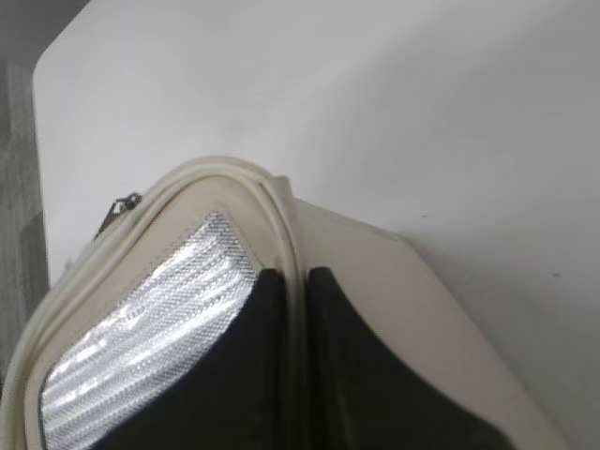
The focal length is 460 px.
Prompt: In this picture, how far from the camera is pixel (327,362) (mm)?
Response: It's 77 mm away.

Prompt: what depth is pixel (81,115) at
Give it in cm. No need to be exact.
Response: Roughly 52 cm from the viewpoint.

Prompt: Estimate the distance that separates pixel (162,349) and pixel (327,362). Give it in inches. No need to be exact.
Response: roughly 3 in

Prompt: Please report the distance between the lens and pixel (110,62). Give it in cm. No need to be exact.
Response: Close to 51 cm.

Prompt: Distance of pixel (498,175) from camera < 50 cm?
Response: yes

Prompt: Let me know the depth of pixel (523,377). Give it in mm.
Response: I'd estimate 206 mm.

